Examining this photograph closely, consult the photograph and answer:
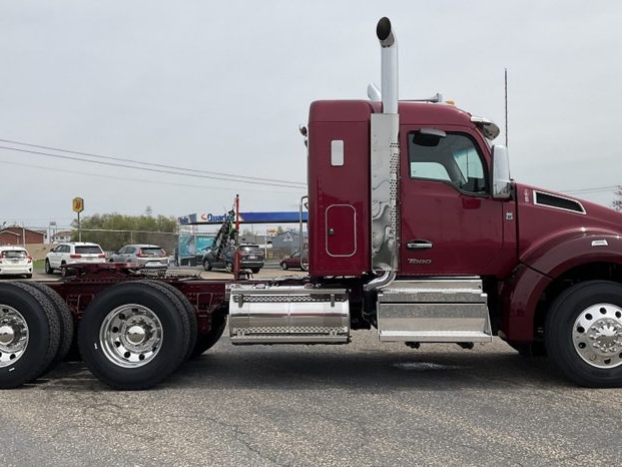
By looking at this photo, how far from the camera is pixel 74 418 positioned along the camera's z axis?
4.87 meters

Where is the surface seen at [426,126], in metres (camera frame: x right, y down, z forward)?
(1.20, -1.11, 6.00)

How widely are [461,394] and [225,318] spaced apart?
2.89 metres

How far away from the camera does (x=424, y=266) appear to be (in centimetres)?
600

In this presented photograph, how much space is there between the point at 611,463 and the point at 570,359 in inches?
75.5

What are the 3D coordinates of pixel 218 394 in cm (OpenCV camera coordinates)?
(-88, 154, 559)

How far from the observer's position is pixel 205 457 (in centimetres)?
391

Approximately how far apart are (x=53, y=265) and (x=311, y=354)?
23.3 metres

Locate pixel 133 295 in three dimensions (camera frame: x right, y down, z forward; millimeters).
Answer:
(-1743, 606, 5761)

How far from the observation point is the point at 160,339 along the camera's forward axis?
5755 millimetres

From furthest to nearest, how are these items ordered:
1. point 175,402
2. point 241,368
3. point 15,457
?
point 241,368, point 175,402, point 15,457

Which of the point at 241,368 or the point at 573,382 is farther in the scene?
the point at 241,368

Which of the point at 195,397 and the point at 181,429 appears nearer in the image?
the point at 181,429

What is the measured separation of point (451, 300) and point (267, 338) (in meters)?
1.86

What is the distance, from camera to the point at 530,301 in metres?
5.65

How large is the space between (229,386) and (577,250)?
12.2 feet

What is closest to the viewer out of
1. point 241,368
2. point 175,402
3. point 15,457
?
point 15,457

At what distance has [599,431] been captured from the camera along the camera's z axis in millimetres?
4314

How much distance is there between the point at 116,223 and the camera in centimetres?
7258

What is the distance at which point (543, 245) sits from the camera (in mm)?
5903

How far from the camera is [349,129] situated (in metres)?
5.97

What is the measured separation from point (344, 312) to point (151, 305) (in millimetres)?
1896

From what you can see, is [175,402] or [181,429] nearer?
[181,429]
